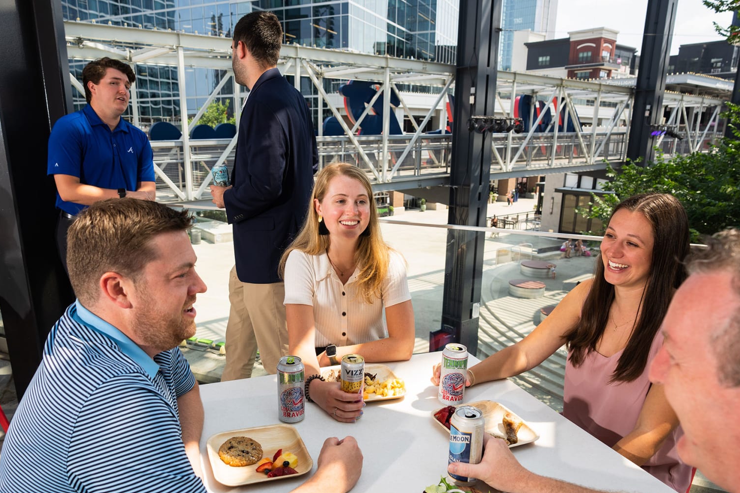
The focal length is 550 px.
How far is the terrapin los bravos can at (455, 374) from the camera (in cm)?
174.7
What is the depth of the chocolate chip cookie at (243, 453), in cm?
144.1
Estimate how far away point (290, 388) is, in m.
1.643
